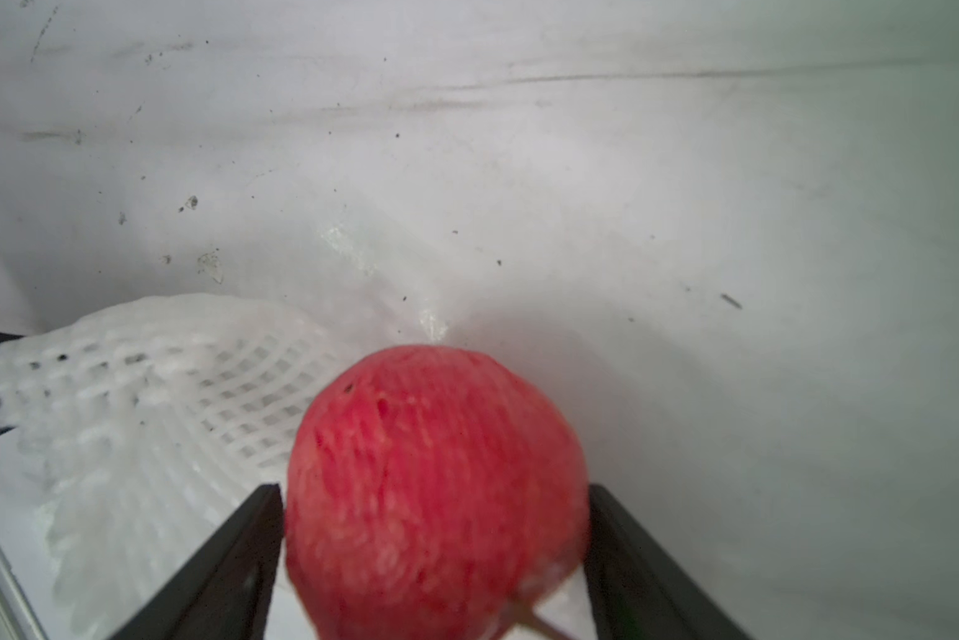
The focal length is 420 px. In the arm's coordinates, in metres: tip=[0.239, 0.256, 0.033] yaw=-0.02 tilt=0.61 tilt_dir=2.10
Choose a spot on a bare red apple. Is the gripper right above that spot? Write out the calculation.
Bare red apple: at (427, 451)
Where the gripper would land: (432, 518)
Gap right in the picture ~ 0.008 m
Gap up in the picture ~ 0.022 m
Picture right, in the arm's axes = (cos(yaw), sin(yaw)) = (cos(-0.02), sin(-0.02)) = (1.000, -0.020)
Picture up, in the arm's axes = (-sin(yaw), cos(yaw)) = (0.020, 1.000)
Move = gap right * picture right + gap up * picture up = 0.008 * (1.000, -0.020) + 0.022 * (0.020, 1.000) = (0.008, 0.022) m
Target = tip + move = (0.239, 0.256) + (0.008, 0.022) = (0.247, 0.278) m
Length of the move = sqrt(0.008**2 + 0.022**2) = 0.023 m
Lined up (within 0.02 m)? 0.023 >= 0.02, so no
